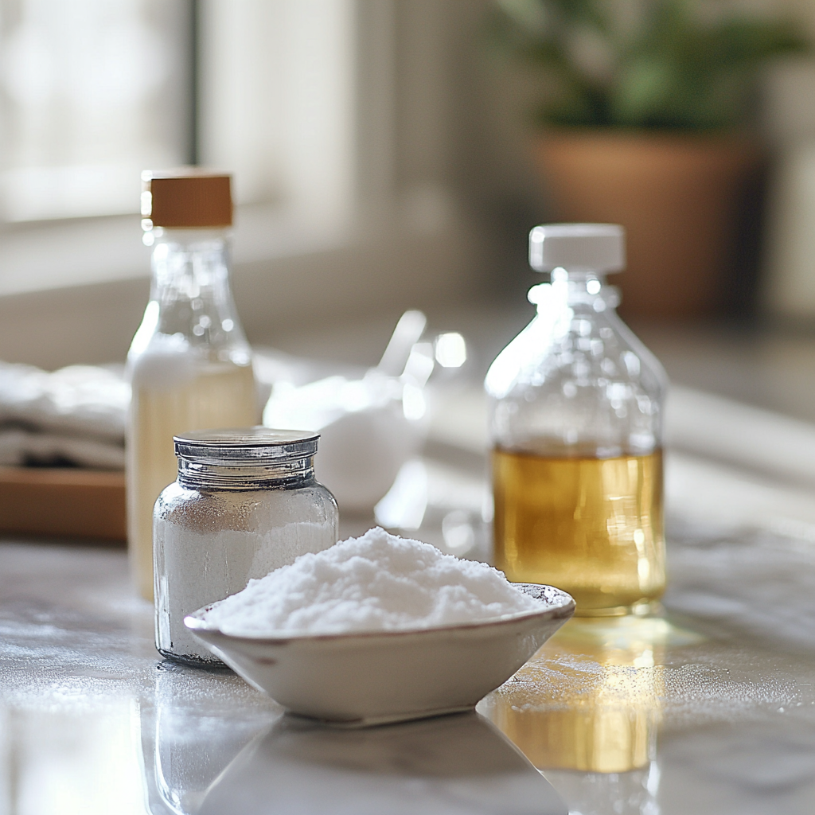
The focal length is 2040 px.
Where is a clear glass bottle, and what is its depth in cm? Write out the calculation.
Pixel: (181, 345)
Endpoints: (149, 599), (201, 172)
Apparent size = sqrt((201 - 149)**2 + (599 - 172)**2) = 430 px
Actual size ~ 17.0 cm
Distance = focal length * actual size / apparent size = 2040 * 17.0 / 430 = 80.7 cm
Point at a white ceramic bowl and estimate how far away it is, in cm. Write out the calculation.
Pixel: (389, 662)
Endpoints: (236, 672), (572, 613)
Apparent size = sqrt((572 - 236)**2 + (672 - 613)**2) = 341 px
Actual size ~ 10.7 cm
Distance = focal length * actual size / apparent size = 2040 * 10.7 / 341 = 64.0 cm
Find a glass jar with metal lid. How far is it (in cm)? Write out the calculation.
Pixel: (233, 521)
Endpoints: (157, 647), (297, 432)
Apparent size = sqrt((297 - 157)**2 + (647 - 432)**2) = 257 px
Actual size ~ 8.8 cm
Distance = focal length * actual size / apparent size = 2040 * 8.8 / 257 = 69.9 cm
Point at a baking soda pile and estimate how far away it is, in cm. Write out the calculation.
Pixel: (369, 590)
Endpoints: (212, 606), (538, 601)
Apparent size = sqrt((538 - 212)**2 + (606 - 601)**2) = 326 px
Actual size ~ 10.4 cm
Distance = focal length * actual size / apparent size = 2040 * 10.4 / 326 = 65.1 cm
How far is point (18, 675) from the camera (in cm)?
70.8
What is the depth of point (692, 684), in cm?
70.7
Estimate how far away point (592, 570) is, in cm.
79.0
